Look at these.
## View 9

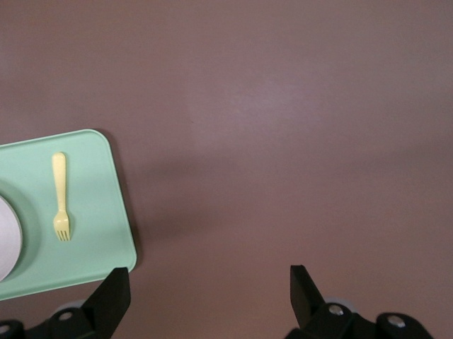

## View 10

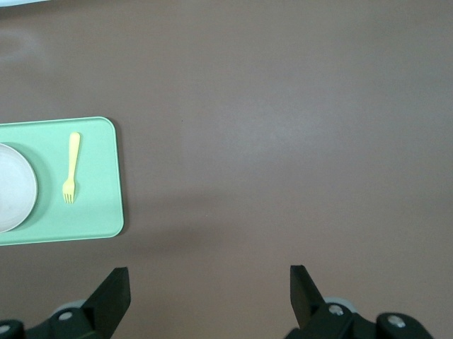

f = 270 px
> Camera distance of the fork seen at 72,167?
Roughly 60 cm.
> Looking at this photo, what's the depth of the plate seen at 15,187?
Roughly 60 cm.
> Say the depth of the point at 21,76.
Roughly 59 cm.
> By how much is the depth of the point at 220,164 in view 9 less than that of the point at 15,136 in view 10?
11 cm.
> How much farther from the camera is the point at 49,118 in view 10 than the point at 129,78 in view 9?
14 cm.
